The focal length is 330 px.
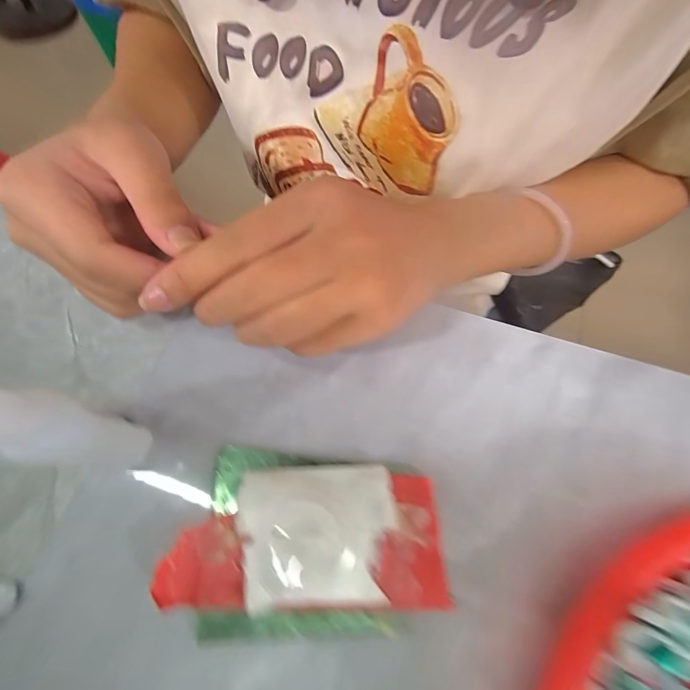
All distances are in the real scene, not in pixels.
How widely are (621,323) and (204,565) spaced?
216.5 cm

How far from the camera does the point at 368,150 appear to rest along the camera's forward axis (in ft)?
0.677

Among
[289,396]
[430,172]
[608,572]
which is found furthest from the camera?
[430,172]

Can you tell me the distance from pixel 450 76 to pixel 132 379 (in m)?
0.216

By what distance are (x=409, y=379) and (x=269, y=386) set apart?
0.068 meters

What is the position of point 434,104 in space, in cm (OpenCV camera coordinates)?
(4.6, -12.3, 17.1)

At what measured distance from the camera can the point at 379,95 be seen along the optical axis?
0.180 meters

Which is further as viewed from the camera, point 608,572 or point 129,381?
point 129,381

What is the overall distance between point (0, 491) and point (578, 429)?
0.256m

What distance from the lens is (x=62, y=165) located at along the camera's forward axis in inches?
5.18

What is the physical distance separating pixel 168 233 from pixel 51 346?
97 mm

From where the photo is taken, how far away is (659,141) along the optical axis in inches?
7.59

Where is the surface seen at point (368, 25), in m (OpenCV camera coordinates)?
(0.012, -0.160, 0.167)

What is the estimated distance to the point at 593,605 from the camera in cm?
10.7

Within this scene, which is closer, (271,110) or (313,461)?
(313,461)

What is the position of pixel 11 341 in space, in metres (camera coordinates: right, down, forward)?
(-0.170, -0.002, 0.171)

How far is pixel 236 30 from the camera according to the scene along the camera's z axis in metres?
0.182

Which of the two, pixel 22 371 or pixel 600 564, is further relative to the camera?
pixel 22 371

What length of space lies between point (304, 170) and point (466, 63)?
111mm

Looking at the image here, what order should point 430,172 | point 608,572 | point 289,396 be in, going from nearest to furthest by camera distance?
point 608,572
point 289,396
point 430,172

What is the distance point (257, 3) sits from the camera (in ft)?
0.569

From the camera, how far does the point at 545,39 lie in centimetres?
14.0

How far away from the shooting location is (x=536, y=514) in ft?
0.451
